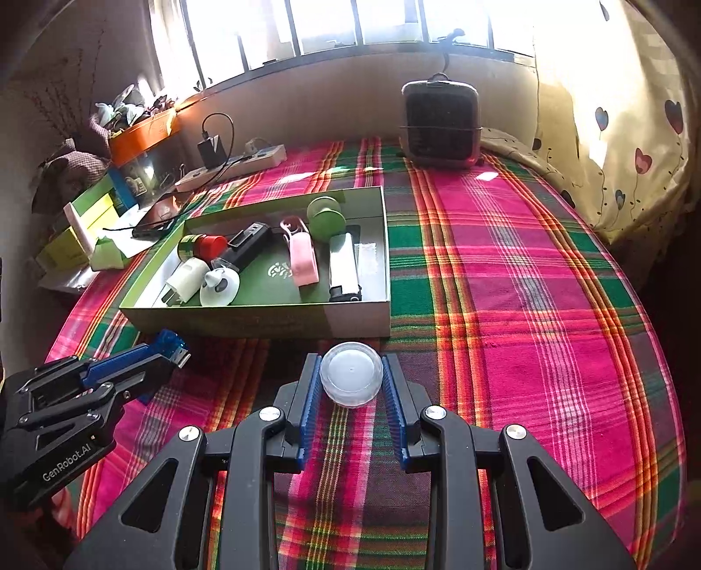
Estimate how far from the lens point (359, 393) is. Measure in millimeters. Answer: Roughly 107 millimeters.
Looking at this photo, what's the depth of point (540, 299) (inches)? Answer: Around 6.7 inches.
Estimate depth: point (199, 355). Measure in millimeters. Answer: Close to 182 millimeters.
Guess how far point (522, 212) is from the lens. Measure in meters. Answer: Estimated at 0.250 meters.
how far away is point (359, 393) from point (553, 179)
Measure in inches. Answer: 18.6 inches or so.
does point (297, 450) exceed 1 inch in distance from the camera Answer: yes
